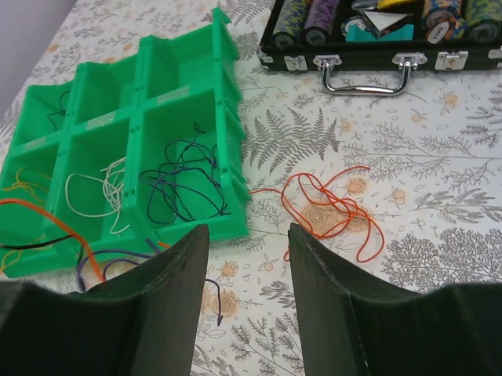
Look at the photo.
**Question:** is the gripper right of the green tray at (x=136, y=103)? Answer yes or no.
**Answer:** yes

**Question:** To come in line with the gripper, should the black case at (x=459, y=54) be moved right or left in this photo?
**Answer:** left

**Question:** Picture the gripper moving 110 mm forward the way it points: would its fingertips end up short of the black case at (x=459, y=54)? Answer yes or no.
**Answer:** yes

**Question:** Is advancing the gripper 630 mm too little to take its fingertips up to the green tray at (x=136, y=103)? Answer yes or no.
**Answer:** no

